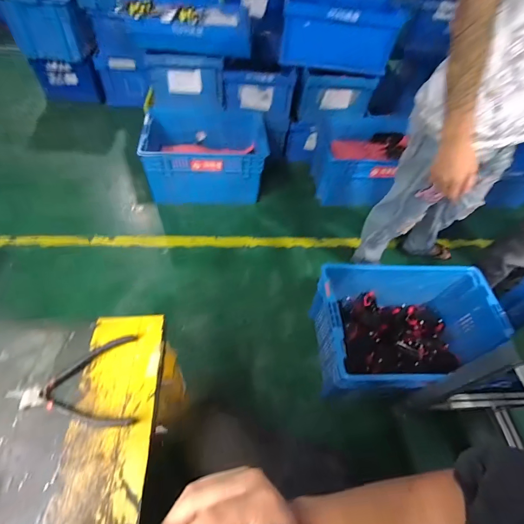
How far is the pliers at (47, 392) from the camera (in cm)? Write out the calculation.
Edge pixels: (19, 408), (138, 335)
Actual size across the view ≈ 16.8 cm
Size in the image = sqrt((138 - 19)^2 + (408 - 335)^2) = 140 px
Focal length ≈ 310 px
Distance = focal length * actual size / size in the image = 310 * 16.8 / 140 = 37.2 cm
